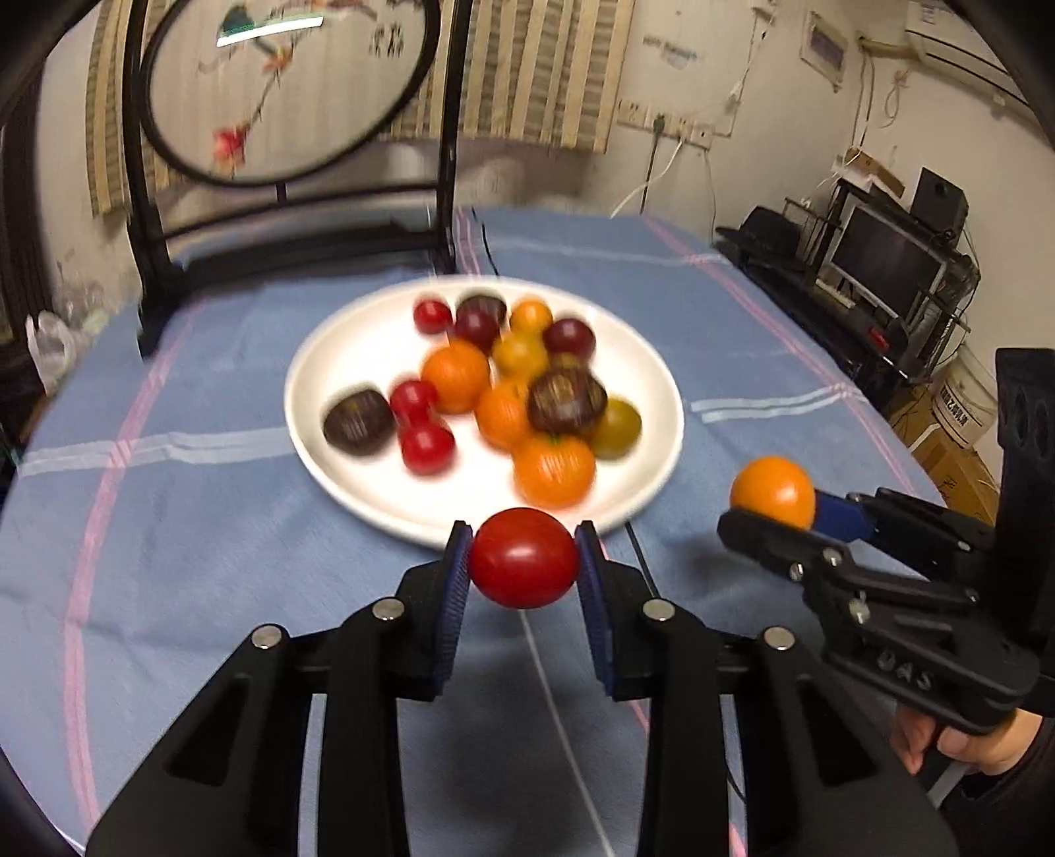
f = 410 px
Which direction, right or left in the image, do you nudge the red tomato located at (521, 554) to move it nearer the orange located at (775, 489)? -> right
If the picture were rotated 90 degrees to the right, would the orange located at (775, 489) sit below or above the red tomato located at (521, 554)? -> below
